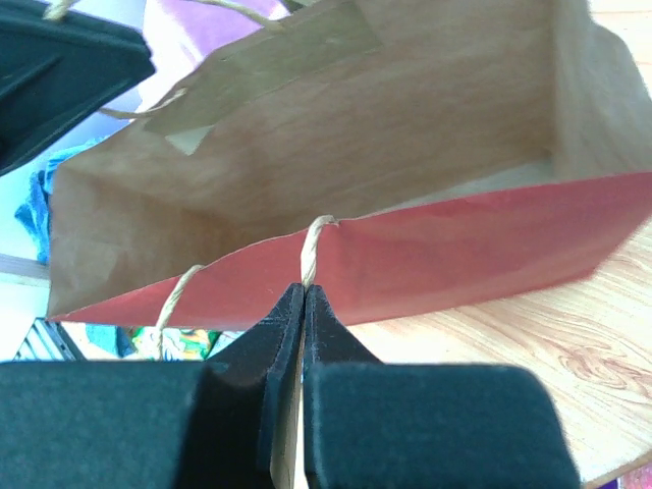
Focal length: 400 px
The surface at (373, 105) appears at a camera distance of 26.1 centimetres.
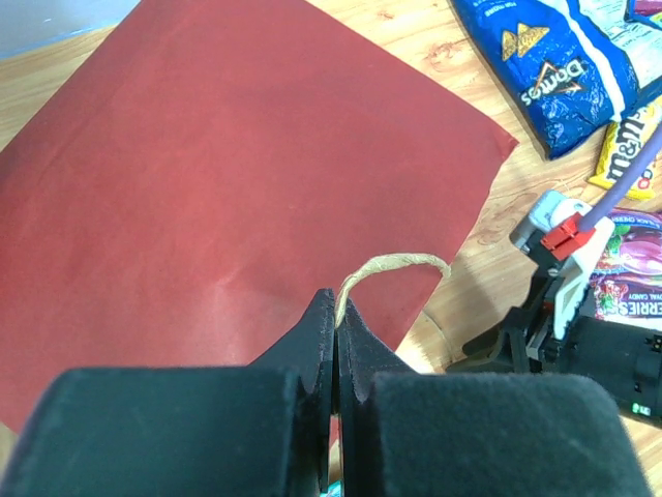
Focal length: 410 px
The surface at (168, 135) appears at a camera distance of 37.7 centimetres.
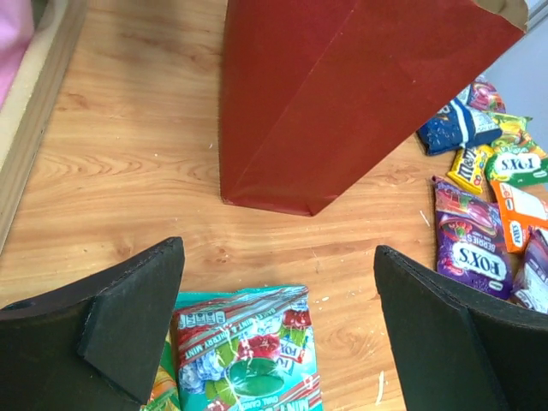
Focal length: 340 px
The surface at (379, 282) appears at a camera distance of 14.2 centimetres.
